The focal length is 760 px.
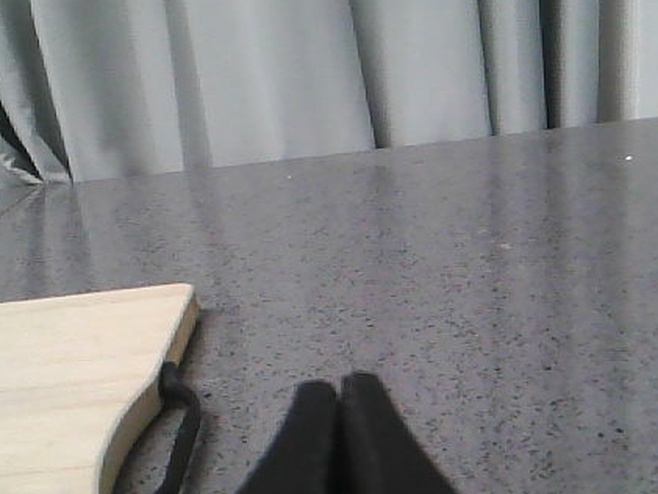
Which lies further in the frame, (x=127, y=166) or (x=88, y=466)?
(x=127, y=166)

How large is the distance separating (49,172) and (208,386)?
463 mm

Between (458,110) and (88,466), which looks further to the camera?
(458,110)

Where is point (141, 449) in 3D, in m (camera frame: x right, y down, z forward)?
(-0.074, 0.079, 0.306)

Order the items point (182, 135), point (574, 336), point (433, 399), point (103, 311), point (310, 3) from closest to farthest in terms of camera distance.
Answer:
point (433, 399), point (574, 336), point (103, 311), point (310, 3), point (182, 135)

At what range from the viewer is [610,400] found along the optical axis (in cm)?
29.5

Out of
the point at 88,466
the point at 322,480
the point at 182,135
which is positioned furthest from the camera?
the point at 182,135

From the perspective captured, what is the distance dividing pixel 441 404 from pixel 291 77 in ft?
1.48

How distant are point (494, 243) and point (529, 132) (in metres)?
0.28

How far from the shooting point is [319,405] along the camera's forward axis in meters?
0.10

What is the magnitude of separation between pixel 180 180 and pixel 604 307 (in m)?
0.43

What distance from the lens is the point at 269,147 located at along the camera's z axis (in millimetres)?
728

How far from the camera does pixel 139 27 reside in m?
0.71

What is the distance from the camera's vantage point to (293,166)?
0.70m

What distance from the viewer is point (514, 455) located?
27.2 centimetres

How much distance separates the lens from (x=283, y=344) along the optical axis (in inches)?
14.67

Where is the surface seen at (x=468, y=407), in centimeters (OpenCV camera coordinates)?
(5.5, 6.3, 30.3)

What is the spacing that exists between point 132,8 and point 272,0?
0.14 meters

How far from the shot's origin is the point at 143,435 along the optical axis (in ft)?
1.03

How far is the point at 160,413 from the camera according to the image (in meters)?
0.33

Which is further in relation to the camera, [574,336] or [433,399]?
[574,336]

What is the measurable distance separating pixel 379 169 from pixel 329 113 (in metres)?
0.09

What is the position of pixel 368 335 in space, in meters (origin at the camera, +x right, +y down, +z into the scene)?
(0.019, 0.043, 0.370)
